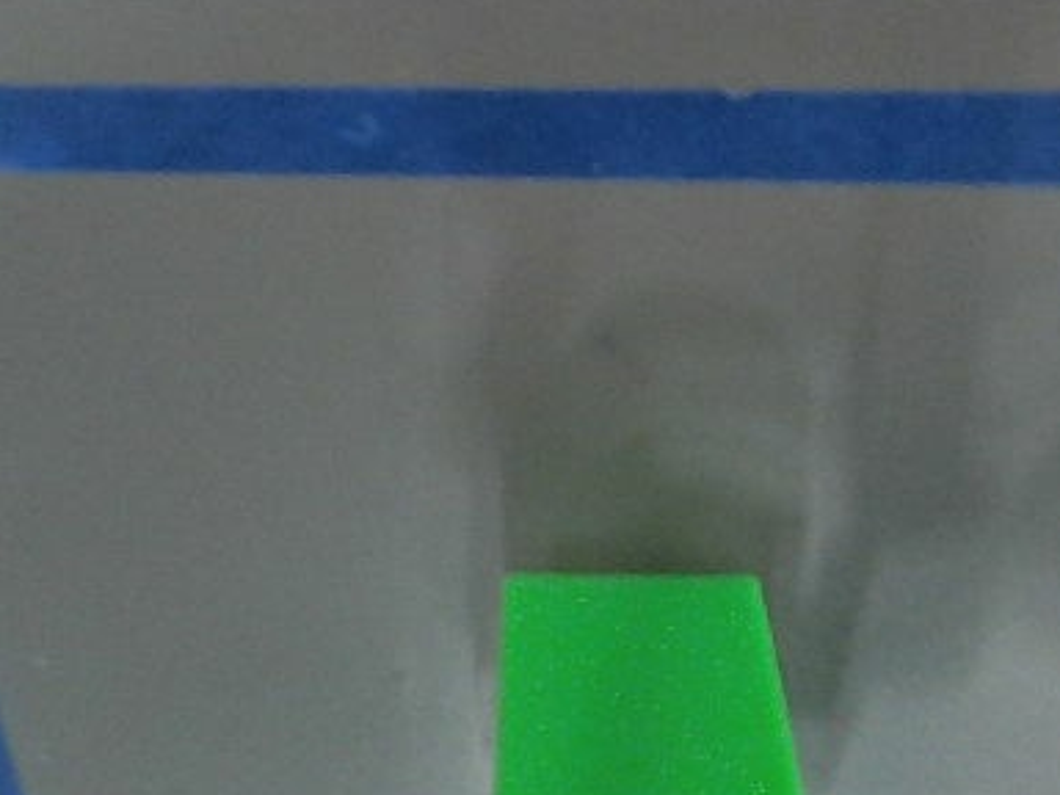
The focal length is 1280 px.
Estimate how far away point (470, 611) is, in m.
0.17
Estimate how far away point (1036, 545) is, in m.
0.15
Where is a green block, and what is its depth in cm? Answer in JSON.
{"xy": [647, 763], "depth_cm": 12.9}
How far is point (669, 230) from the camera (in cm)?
13.9
